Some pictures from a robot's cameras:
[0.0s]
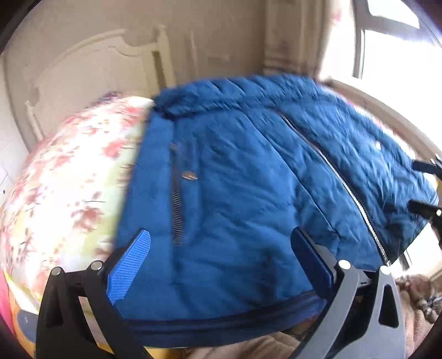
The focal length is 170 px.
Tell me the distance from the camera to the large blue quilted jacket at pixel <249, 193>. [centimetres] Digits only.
16.6
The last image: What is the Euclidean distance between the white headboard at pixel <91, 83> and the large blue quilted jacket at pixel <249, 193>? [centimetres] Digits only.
143.8
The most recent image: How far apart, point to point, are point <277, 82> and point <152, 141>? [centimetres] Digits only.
34.6
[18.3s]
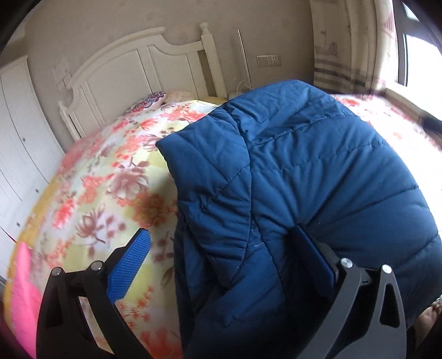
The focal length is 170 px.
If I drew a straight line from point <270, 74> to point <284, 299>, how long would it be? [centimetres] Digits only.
130.6
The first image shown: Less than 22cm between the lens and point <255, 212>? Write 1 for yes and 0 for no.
1
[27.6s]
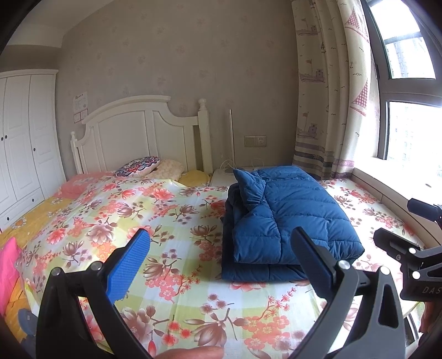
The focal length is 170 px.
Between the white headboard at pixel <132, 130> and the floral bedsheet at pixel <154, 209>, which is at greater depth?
white headboard
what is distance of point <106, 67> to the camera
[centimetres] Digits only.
108.7
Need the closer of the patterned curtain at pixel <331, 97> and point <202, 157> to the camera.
patterned curtain at pixel <331, 97>
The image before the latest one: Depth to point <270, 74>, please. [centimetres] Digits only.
101.4
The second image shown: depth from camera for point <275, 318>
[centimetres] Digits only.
7.3
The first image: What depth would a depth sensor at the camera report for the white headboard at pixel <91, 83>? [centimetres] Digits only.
85.1
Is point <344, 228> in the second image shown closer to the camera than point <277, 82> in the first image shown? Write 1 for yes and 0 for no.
1
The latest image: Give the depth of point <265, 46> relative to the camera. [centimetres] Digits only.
100.6
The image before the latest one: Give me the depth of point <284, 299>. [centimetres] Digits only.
8.0
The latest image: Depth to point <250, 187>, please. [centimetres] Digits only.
35.8
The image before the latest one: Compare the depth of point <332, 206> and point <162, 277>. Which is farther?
point <162, 277>
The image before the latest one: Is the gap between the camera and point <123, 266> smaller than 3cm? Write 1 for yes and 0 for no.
0
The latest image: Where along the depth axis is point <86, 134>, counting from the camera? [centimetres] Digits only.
127.5
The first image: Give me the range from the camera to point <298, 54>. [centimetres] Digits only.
65.8
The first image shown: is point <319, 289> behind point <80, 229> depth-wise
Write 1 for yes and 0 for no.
0
